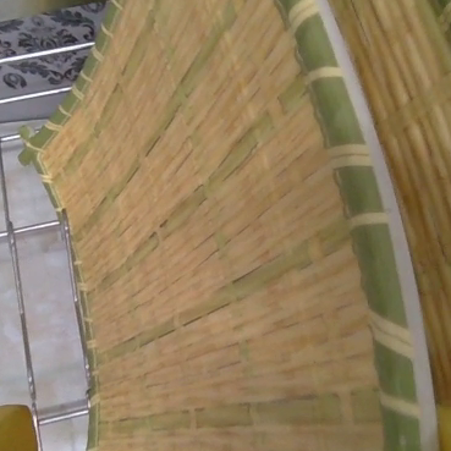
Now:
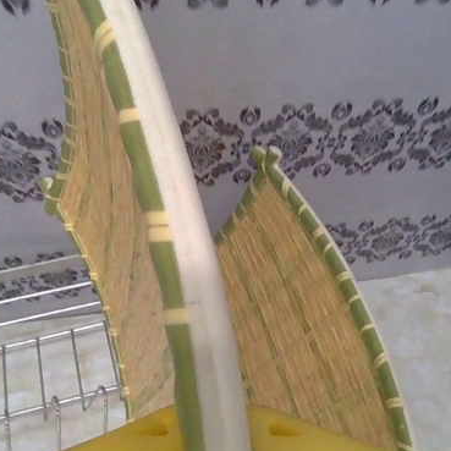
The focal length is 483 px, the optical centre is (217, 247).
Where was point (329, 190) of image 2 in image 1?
out of view
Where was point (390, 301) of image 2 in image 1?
out of view
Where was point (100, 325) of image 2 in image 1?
[32, 137]
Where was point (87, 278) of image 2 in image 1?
out of view
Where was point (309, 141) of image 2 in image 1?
out of view
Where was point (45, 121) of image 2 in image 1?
out of view
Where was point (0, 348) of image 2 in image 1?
out of view
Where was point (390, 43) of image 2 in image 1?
out of view
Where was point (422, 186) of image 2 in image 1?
out of view
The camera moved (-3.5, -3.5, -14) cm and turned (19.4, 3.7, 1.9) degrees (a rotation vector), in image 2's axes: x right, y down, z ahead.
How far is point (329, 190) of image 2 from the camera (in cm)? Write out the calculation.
Same point in image 1: out of view, so can't triangulate
Depth ~ 37.4 cm
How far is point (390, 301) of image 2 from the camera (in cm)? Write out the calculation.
Same point in image 1: out of view, so can't triangulate
Depth ~ 49.5 cm
